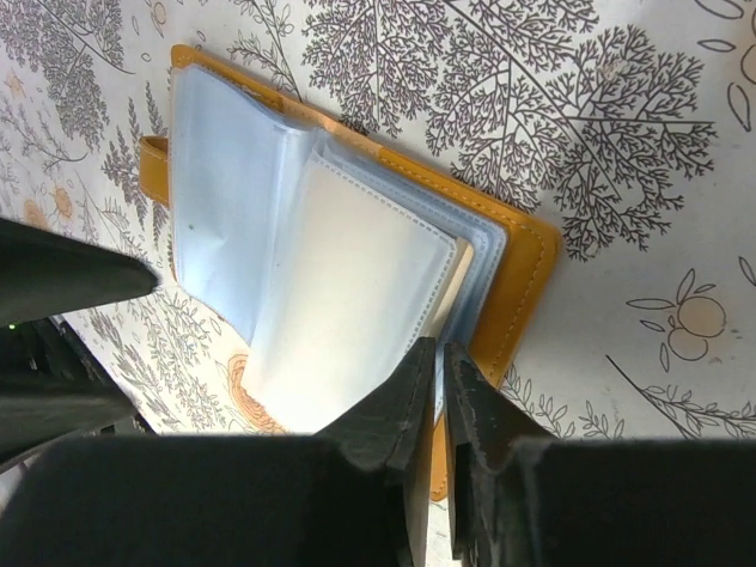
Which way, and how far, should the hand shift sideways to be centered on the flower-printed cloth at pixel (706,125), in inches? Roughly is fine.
right by 2 inches
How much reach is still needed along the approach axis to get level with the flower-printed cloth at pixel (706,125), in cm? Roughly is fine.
1 centimeter
